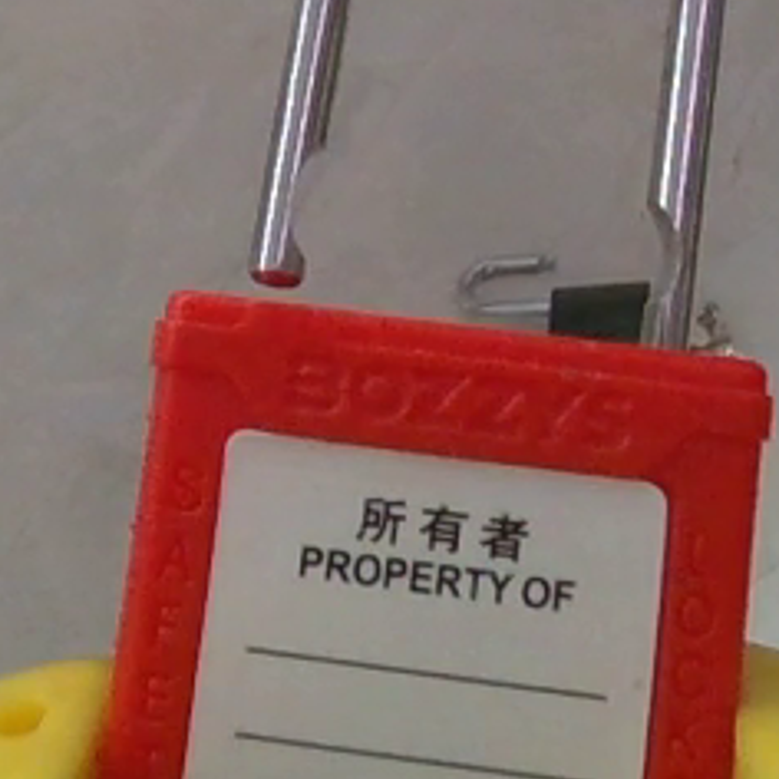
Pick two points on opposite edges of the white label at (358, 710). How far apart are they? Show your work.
Actual size ≈ 2.6 cm
Opposite edges: (197, 689), (646, 748)
Apparent size = √((646 - 197)² + (748 - 689)²) = 453 px
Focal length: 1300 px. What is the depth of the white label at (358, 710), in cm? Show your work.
Distance = focal length × actual size / apparent size = 1300 × 2.6 / 453 = 7.5 cm
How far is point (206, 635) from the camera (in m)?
0.075
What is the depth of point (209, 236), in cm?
44.1
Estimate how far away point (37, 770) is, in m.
0.073
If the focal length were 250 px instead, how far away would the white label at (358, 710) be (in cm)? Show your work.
Distance = focal length × actual size / apparent size = 250 × 2.6 / 453 = 1.4 cm
